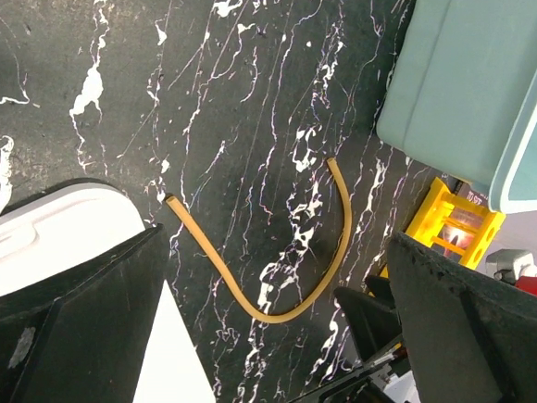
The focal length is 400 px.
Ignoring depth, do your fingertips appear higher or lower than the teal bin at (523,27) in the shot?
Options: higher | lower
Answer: lower
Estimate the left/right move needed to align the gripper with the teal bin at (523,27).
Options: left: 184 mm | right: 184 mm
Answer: right: 184 mm
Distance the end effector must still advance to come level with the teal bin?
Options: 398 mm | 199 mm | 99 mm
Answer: 199 mm
